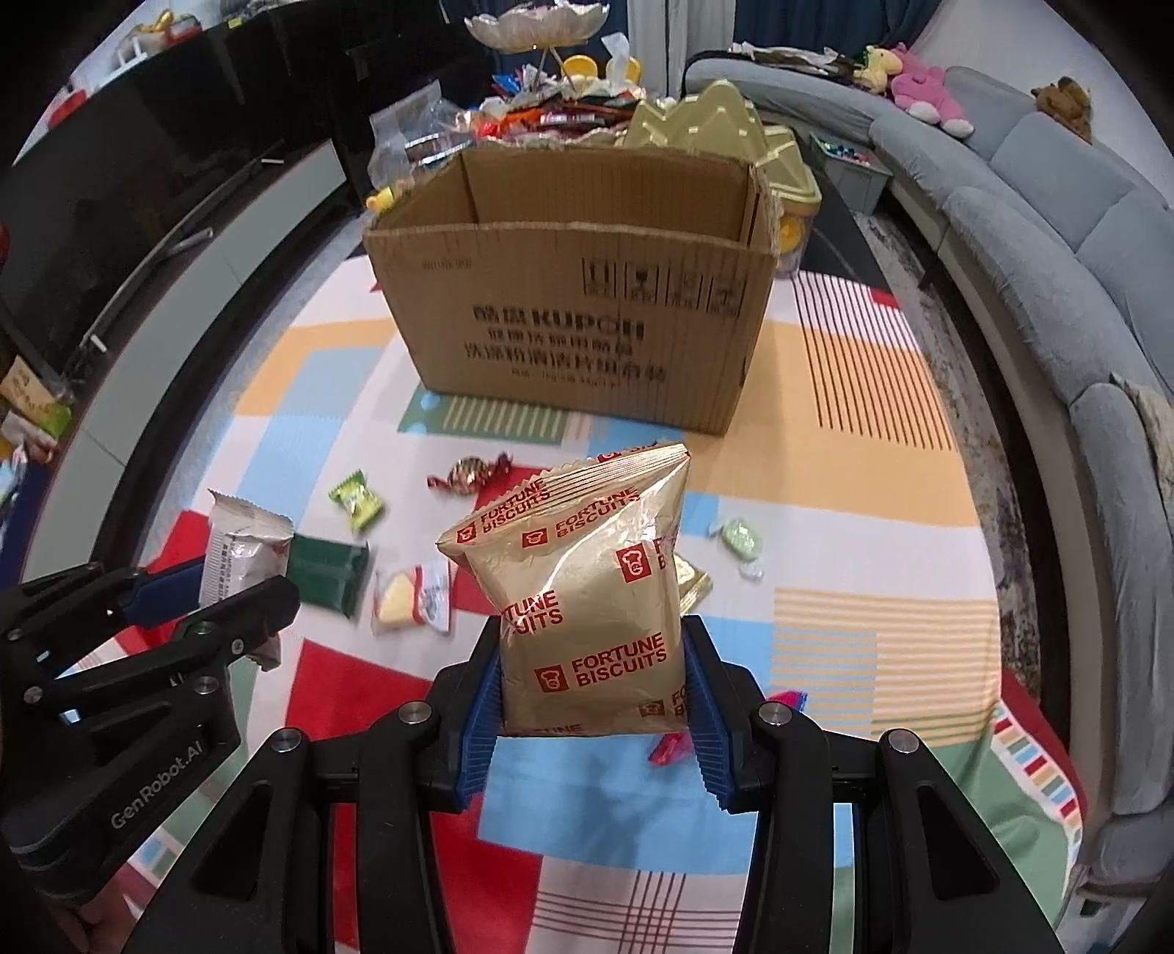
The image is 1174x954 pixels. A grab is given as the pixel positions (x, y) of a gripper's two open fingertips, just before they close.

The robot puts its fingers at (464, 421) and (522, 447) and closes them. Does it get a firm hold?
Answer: No

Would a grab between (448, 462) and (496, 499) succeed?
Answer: Yes

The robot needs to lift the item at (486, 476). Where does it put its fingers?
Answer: [[470, 454], [478, 506]]

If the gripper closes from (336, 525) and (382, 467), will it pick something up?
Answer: Yes

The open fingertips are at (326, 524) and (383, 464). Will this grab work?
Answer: Yes

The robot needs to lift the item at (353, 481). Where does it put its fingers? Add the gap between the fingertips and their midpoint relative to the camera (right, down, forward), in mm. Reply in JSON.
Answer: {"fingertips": [[338, 524], [385, 481]], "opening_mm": 48, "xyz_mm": [-169, -2, 299]}

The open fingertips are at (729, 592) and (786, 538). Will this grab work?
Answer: No

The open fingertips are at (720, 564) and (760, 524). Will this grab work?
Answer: Yes

